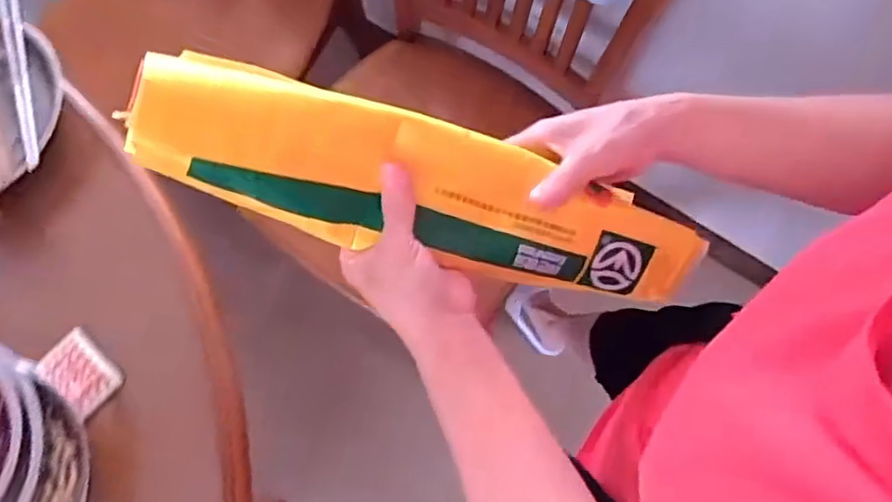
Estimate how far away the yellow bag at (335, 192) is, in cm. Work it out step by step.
Opposite edges: (128, 107), (692, 269)
Physical size ≈ 37.7 cm
Size in pixels = sqrt((692 - 128)^2 + (269 - 107)^2) = 587 px
Focal length ≈ 640 px
Distance = focal length * physical size / size in pixels = 640 * 37.7 / 587 = 41.1 cm
